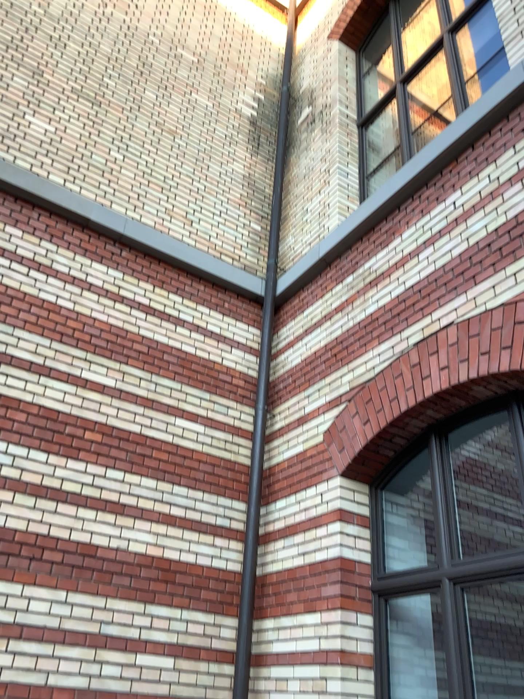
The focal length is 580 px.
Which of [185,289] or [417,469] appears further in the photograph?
[185,289]

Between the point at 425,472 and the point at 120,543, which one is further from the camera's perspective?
the point at 425,472

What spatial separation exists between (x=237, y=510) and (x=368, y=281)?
6.29ft

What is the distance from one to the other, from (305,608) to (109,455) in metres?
1.59

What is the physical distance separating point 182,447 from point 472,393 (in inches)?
82.4

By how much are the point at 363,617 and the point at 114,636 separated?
146cm

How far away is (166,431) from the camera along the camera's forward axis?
13.9 ft

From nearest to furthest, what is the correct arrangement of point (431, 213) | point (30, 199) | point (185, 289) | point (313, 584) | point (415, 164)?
point (313, 584), point (431, 213), point (415, 164), point (30, 199), point (185, 289)

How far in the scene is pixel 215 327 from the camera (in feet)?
15.9

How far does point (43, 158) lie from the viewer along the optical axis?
4637 millimetres

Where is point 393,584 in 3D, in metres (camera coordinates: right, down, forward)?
(0.73, 1.34, 3.22)

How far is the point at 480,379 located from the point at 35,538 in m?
2.69

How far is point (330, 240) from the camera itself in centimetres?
482

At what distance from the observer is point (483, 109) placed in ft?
11.9

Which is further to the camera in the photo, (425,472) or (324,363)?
(324,363)

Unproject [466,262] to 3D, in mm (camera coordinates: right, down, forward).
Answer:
(1189, -463, 3363)

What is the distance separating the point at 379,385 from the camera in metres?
3.68

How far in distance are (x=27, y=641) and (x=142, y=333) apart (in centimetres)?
215

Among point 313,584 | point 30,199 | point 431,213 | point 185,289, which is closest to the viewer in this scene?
point 313,584

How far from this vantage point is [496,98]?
11.5 ft

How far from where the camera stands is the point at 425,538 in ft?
12.4

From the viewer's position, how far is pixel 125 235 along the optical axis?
184 inches

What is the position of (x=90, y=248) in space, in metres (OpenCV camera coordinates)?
(-1.31, -0.72, 4.47)
